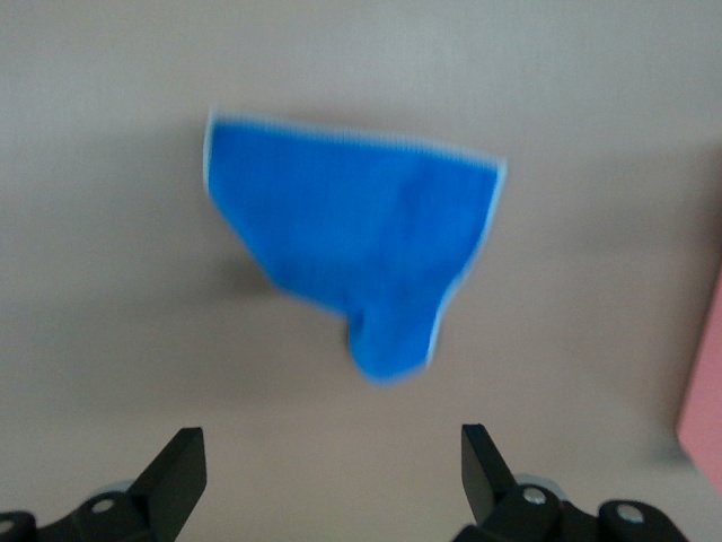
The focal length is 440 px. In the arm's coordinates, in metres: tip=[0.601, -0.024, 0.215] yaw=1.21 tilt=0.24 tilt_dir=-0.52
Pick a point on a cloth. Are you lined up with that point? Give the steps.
Cloth: pixel (350, 244)
Going straight down, the gripper lands at: (357, 254)
Offset right in the image ≈ -0.005 m
Offset up in the image ≈ 0.009 m
Image right, in the arm's axes = (cos(yaw), sin(yaw)) = (cos(1.21), sin(1.21)) = (0.353, 0.936)
Image up, in the arm's axes = (-sin(yaw), cos(yaw)) = (-0.936, 0.353)
Move = offset right × image right + offset up × image up = -0.005 × (0.353, 0.936) + 0.009 × (-0.936, 0.353) = (-0.010, -0.002) m
New position = tip + move = (0.601, -0.024) + (-0.010, -0.002) = (0.591, -0.026) m
Distance to move = √((-0.010)² + (-0.002)²) = 0.010 m
Lined up (within 0.02 m)? 0.010 < 0.02, so yes
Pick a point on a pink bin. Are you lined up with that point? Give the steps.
Pink bin: pixel (704, 394)
Going straight down, the gripper lands at: (357, 254)
Offset right in the image ≈ 0.314 m
Offset up in the image ≈ -0.133 m
Image right, in the arm's axes = (cos(yaw), sin(yaw)) = (cos(1.21), sin(1.21)) = (0.353, 0.936)
Image up, in the arm's axes = (-sin(yaw), cos(yaw)) = (-0.936, 0.353)
Move = offset right × image right + offset up × image up = 0.314 × (0.353, 0.936) + (-0.133) × (-0.936, 0.353) = (0.235, 0.247) m
New position = tip + move = (0.601, -0.024) + (0.235, 0.247) = (0.836, 0.223) m
Distance to move = √(0.235² + 0.247²) = 0.341 m
Lined up (within 0.02 m)? 0.341 ≥ 0.02, so no
